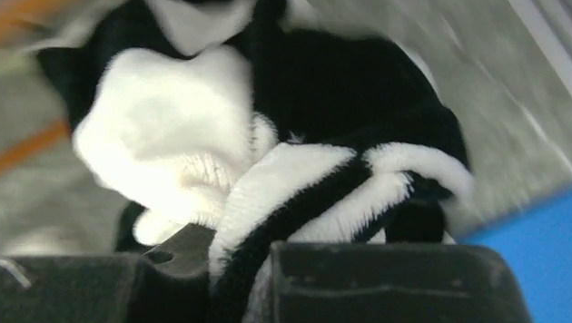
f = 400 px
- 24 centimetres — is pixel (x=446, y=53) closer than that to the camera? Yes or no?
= No.
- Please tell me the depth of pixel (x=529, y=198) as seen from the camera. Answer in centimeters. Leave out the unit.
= 35.8
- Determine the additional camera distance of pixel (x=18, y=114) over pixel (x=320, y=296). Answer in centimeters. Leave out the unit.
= 45.3
